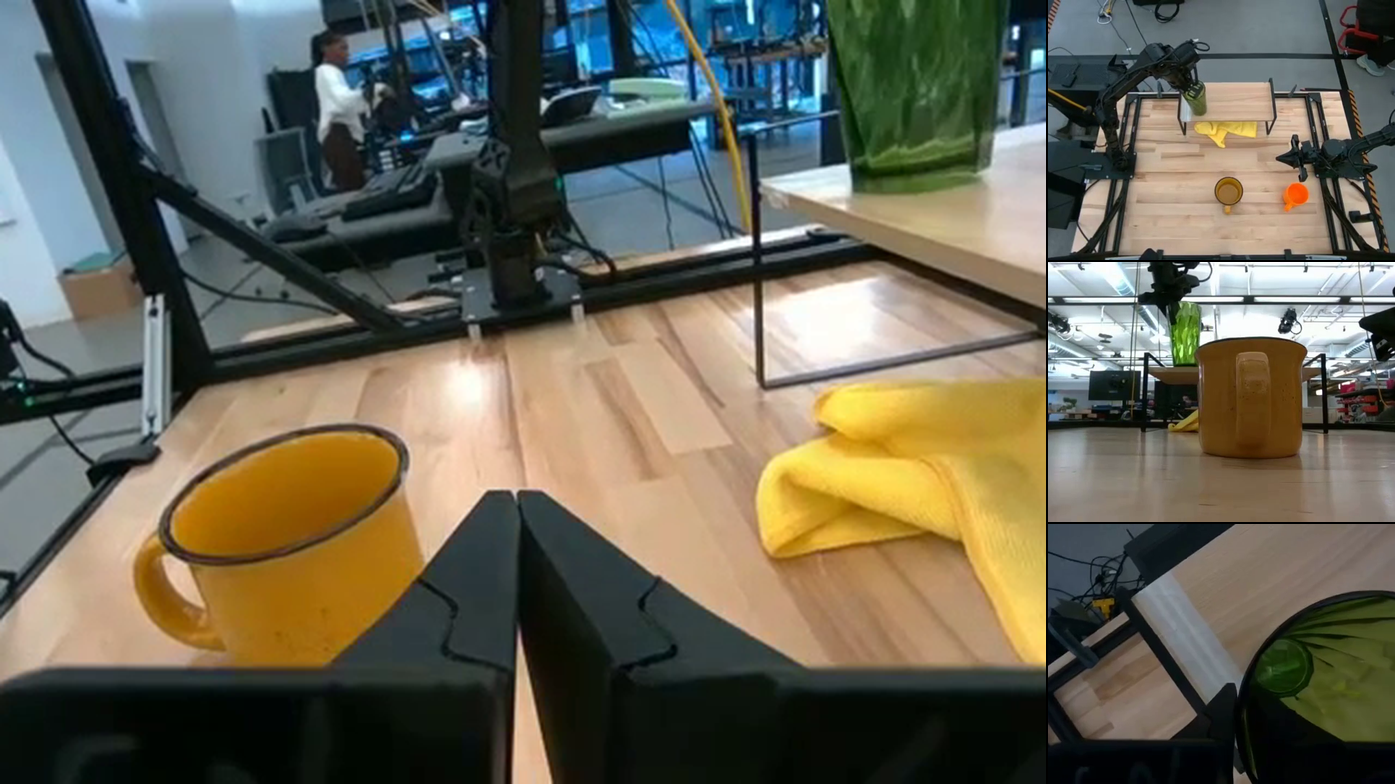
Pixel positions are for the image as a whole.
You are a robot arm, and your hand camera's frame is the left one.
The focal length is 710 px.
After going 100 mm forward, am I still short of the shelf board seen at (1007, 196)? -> yes
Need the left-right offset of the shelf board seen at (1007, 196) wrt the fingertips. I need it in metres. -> right: 0.236 m
